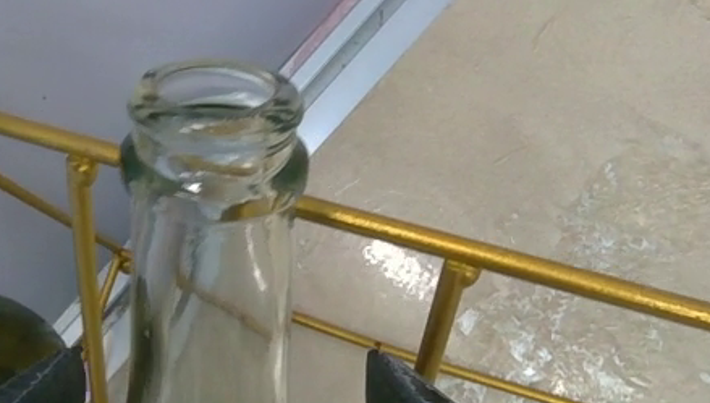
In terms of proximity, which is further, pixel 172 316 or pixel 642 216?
pixel 642 216

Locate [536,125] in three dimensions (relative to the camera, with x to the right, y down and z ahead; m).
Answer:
(0.082, -0.035, 0.340)

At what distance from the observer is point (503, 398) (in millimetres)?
315

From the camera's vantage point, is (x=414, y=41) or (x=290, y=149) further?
(x=414, y=41)

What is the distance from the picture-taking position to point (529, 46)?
349 millimetres

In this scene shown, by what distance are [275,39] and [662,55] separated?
0.599ft

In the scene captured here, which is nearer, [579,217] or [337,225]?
[337,225]

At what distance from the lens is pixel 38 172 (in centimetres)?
27.0

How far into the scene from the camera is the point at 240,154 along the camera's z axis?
112mm

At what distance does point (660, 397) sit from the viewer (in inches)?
12.16

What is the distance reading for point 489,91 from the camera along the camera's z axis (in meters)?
0.346

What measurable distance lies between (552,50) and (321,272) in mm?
151

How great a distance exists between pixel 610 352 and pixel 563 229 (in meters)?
0.057

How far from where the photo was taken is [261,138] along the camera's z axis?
0.370ft

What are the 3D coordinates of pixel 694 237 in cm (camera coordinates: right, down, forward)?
(14.5, 1.6, 32.2)

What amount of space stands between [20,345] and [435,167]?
0.702 feet

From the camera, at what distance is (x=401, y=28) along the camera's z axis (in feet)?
1.195

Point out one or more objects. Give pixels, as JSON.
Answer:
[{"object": "clear empty wine bottle", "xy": [212, 340]}]
